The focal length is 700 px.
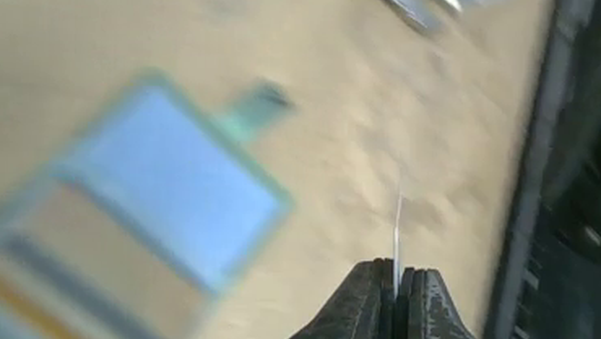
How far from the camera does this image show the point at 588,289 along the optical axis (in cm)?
52.4

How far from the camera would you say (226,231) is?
0.382 metres

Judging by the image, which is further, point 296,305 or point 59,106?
point 296,305

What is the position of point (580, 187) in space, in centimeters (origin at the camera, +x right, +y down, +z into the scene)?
(22.9, 1.5, 54.4)

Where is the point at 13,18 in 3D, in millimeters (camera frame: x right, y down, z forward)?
(-132, -71, 360)

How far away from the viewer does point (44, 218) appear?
0.340 m

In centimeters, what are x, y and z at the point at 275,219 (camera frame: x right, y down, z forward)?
(-1.2, 2.8, 40.2)

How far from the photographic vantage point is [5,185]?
1.102 feet

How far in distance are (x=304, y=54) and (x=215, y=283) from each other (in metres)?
0.159

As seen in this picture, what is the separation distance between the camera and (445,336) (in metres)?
0.098

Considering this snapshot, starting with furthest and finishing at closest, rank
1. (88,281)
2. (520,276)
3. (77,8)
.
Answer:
1. (520,276)
2. (77,8)
3. (88,281)

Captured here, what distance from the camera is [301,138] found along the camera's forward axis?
428 mm

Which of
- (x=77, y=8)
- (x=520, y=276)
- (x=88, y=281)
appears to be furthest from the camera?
(x=520, y=276)

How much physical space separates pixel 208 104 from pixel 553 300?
0.941 feet

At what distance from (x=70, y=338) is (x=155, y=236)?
0.060 metres

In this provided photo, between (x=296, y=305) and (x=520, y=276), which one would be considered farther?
(x=520, y=276)

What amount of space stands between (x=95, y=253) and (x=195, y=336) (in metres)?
0.062

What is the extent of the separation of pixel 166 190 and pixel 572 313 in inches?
12.50

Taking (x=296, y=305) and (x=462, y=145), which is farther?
(x=462, y=145)

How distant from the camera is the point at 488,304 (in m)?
0.473

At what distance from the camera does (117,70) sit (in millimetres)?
380

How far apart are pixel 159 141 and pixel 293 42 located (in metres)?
0.115

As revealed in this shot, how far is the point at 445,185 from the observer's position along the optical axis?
19.04 inches
